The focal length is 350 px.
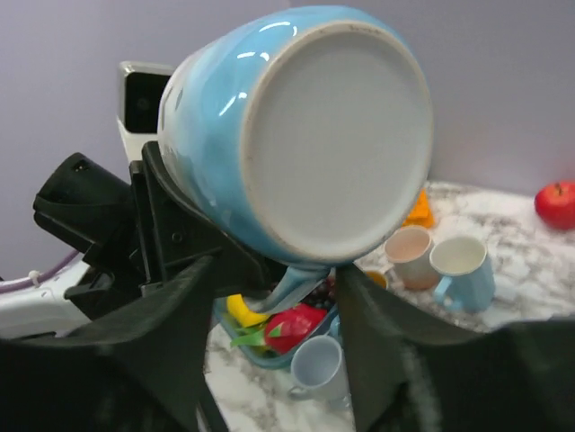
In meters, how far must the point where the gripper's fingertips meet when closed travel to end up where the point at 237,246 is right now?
0.043

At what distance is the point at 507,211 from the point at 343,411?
48.9cm

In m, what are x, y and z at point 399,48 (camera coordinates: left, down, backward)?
(-0.032, -0.050, -0.103)

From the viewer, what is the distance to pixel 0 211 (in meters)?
0.646

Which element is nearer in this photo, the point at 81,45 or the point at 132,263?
the point at 132,263

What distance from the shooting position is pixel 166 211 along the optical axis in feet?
0.696

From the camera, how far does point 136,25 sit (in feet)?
2.246

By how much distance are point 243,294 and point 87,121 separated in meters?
0.664

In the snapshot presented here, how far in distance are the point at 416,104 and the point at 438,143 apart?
0.743 meters

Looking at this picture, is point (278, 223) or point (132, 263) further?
point (132, 263)

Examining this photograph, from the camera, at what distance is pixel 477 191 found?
772mm

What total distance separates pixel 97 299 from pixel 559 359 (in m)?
0.344

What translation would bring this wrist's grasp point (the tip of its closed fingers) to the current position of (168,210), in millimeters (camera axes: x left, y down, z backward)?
(67, -24, -64)

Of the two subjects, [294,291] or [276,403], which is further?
[276,403]

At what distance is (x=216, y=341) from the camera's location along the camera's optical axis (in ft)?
2.745

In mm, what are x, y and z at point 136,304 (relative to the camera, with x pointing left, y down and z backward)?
(41, 23, -94)

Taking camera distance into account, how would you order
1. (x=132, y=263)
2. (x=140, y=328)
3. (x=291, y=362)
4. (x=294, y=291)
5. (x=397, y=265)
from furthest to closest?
(x=397, y=265), (x=291, y=362), (x=132, y=263), (x=294, y=291), (x=140, y=328)

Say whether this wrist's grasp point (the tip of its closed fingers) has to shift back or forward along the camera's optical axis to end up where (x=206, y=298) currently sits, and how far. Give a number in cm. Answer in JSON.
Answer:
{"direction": "back", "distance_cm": 2.1}

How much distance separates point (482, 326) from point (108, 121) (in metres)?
0.771

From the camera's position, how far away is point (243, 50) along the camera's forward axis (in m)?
0.099

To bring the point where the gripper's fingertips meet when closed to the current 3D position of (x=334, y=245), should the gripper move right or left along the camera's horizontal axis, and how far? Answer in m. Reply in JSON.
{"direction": "right", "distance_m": 0.021}

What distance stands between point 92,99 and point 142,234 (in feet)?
1.949

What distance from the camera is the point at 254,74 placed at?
9.3 centimetres

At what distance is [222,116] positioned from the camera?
100 millimetres

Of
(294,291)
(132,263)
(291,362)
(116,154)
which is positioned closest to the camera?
(294,291)

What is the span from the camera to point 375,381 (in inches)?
3.18

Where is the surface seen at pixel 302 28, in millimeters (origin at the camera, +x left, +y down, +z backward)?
(-3, -50, -92)
